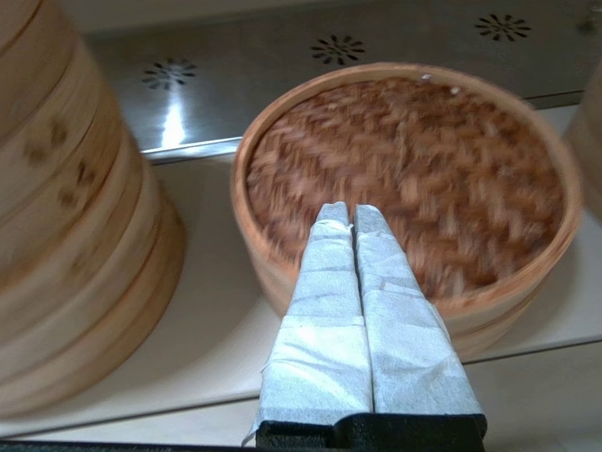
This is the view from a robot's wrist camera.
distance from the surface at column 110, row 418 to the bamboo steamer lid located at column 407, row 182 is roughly 320 millimeters
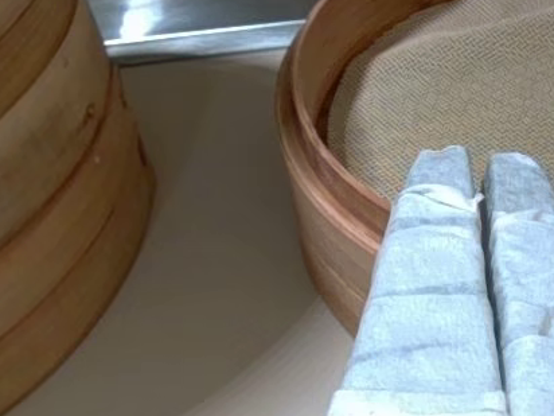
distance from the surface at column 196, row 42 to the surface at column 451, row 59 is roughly 192 millimeters
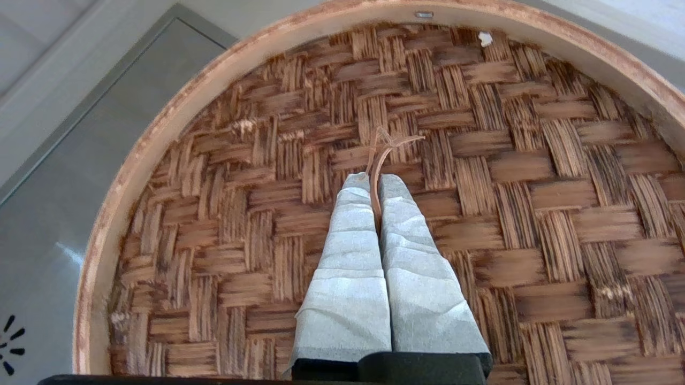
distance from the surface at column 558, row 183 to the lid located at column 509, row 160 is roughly 24 millimeters
